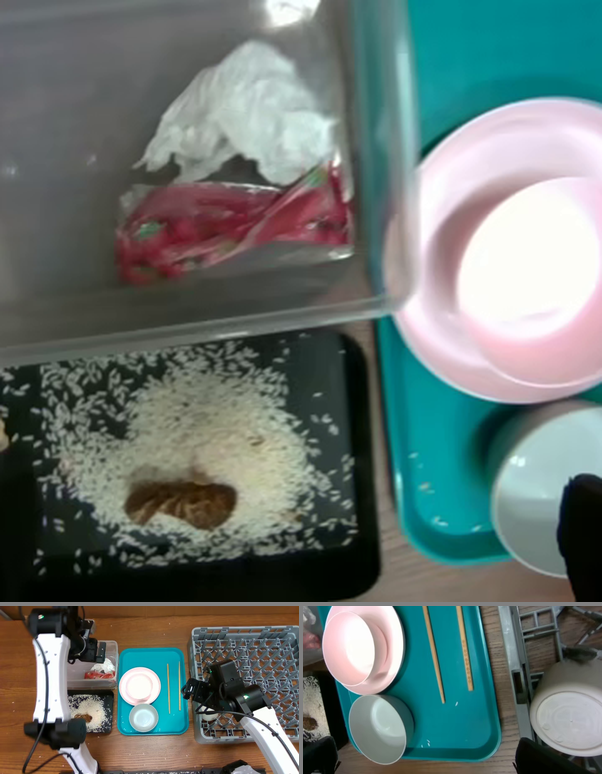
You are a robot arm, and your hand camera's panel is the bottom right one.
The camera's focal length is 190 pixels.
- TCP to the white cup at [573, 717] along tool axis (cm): 4
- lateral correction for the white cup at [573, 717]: right
